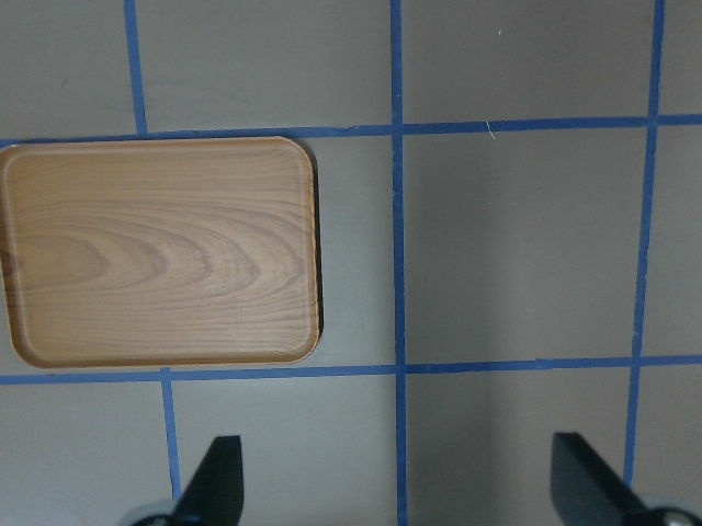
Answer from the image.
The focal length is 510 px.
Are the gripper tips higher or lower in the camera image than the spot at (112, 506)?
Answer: higher
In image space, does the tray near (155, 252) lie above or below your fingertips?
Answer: above
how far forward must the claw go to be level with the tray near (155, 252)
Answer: 34.5 centimetres
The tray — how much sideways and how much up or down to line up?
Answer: left: 20.9 centimetres, up: 3.3 centimetres
